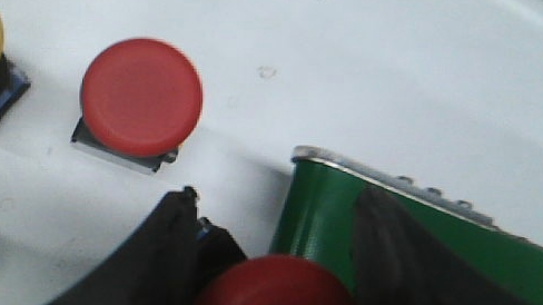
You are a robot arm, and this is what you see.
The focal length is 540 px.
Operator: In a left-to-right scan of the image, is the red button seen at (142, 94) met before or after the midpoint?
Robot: Before.
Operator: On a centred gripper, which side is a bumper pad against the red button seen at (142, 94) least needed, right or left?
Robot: Right.
